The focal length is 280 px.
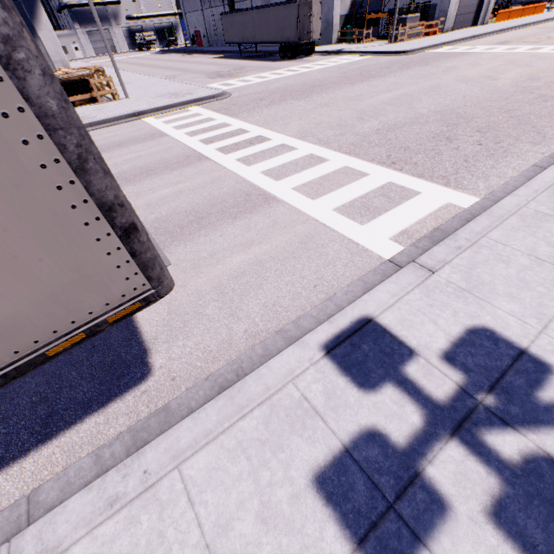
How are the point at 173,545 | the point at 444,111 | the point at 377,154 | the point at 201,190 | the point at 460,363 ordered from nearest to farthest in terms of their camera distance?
the point at 173,545, the point at 460,363, the point at 201,190, the point at 377,154, the point at 444,111

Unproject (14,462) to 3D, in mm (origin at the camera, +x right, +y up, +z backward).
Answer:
(-2649, -1872, -2793)

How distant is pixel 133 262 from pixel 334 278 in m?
3.02

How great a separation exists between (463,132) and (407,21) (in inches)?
1064

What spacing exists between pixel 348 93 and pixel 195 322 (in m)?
14.4

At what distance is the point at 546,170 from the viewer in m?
5.61

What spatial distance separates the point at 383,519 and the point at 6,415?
4.04 m

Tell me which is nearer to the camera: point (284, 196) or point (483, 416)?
point (483, 416)

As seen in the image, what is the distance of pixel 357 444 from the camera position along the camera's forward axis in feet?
7.91

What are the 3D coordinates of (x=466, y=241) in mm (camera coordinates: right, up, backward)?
(2881, 534, -4219)

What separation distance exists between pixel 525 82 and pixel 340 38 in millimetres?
25855

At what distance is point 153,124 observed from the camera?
12.6 m

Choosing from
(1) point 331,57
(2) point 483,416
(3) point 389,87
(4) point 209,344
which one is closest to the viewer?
(2) point 483,416

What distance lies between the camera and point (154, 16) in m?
68.4

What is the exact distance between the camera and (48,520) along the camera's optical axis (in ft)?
7.20

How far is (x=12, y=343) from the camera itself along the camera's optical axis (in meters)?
1.80

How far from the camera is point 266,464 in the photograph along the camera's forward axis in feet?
7.75

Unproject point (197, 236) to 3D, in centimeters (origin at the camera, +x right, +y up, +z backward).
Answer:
(-158, 80, -551)

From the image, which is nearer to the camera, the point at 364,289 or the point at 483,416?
the point at 483,416

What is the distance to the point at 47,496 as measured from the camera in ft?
8.20

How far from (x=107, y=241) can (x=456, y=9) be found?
4305 centimetres

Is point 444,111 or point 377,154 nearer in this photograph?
point 377,154

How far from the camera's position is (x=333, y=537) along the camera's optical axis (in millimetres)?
2000
